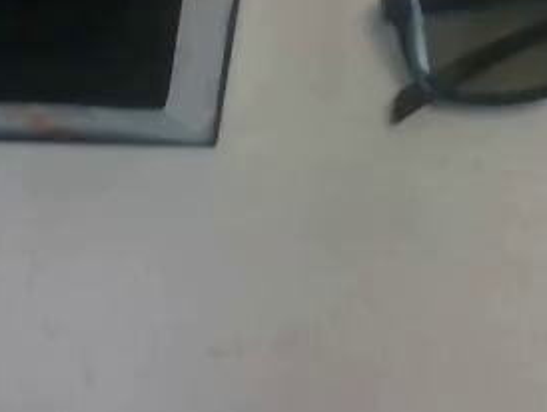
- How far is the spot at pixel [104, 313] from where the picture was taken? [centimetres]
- Its depth is about 40.0 cm.
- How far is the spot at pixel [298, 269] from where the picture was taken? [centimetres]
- Its depth is about 37.7 cm.
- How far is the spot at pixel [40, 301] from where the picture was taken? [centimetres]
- Its depth is about 41.1 cm.
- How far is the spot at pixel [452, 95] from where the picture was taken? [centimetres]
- Its depth is about 37.0 cm.
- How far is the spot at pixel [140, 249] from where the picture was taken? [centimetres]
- Its depth is about 40.1 cm.
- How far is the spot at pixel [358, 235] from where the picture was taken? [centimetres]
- Its depth is about 37.2 cm.
